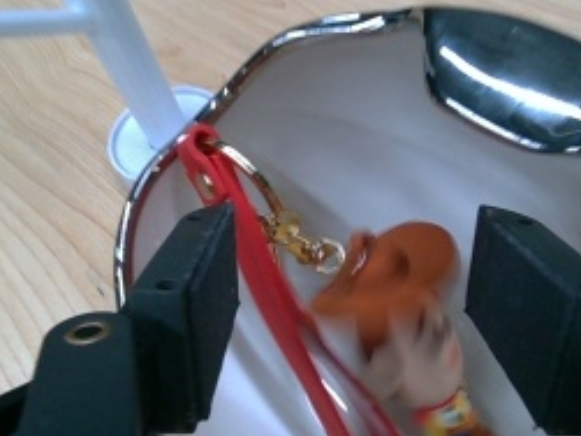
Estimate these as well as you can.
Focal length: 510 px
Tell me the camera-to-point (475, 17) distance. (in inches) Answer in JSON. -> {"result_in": 3.6}
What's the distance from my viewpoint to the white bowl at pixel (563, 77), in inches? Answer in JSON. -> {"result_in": 3.2}
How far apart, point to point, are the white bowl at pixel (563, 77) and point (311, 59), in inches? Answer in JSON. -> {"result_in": 2.4}
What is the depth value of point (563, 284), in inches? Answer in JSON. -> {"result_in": 2.8}
